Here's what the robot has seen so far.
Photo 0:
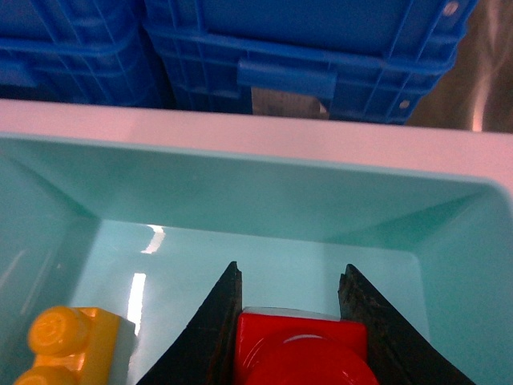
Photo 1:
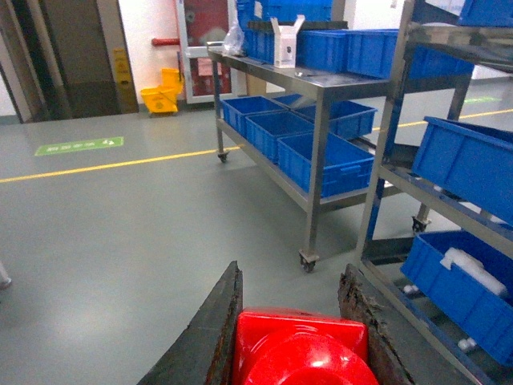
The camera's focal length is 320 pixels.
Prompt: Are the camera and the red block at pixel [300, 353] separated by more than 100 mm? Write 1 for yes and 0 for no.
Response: 0

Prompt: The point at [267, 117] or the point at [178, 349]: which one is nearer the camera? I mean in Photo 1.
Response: The point at [178, 349], by the look of it.

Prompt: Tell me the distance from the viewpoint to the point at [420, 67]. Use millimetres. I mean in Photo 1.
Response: About 1268 mm.

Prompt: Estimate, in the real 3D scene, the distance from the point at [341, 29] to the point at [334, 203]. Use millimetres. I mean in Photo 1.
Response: Around 1060 mm, point to point.

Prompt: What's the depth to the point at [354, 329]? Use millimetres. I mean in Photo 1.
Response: I'd estimate 81 mm.

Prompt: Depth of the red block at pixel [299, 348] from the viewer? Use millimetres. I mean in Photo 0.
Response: 67 mm from the camera.

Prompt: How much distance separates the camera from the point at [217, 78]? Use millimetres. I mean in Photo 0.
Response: Roughly 367 mm from the viewpoint.

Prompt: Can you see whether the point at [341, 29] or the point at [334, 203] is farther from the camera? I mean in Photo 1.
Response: The point at [341, 29] is deeper.

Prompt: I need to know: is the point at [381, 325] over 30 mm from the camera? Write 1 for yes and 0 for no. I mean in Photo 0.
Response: 1

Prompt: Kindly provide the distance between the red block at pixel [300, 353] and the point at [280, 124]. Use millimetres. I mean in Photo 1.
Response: Around 2189 mm, point to point.

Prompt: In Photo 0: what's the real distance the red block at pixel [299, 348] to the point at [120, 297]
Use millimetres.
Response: 216 mm or so.

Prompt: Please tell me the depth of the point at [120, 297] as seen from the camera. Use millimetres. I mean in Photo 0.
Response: I'd say 244 mm.

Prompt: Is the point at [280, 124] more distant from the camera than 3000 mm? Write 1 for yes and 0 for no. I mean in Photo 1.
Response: 0

